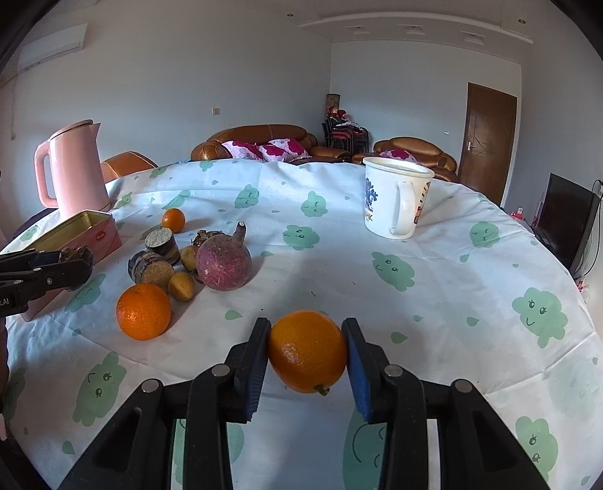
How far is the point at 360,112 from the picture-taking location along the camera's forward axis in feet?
12.728

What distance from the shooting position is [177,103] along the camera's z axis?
2.129 m

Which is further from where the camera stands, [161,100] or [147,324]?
[161,100]

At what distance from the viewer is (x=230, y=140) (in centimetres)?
256.6

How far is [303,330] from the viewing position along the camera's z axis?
3.84 inches

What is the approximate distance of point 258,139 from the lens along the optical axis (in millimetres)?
2861

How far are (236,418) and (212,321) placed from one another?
0.121 meters

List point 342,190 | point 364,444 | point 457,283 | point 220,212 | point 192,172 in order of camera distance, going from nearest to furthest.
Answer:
point 364,444
point 457,283
point 220,212
point 342,190
point 192,172

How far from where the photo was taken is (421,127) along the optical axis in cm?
334.0

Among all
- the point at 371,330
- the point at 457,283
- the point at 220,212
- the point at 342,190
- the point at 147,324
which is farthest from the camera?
the point at 342,190

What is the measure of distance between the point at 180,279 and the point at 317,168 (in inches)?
12.70

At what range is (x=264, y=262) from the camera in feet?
0.806

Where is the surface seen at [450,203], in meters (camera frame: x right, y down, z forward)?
(0.252, -0.075, 0.347)

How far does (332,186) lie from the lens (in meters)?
0.404

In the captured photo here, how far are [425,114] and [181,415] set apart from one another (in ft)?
14.505

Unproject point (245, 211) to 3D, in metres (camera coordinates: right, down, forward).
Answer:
(-0.089, -0.054, 0.373)

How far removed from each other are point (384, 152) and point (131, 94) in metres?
3.406

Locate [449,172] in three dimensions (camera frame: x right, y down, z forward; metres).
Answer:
(2.091, -1.071, 2.838)

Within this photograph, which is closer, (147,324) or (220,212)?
(147,324)

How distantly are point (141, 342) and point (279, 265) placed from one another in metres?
0.149

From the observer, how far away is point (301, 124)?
149.41 inches

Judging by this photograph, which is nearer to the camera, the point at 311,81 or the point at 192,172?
the point at 192,172

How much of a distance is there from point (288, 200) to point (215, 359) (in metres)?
0.310
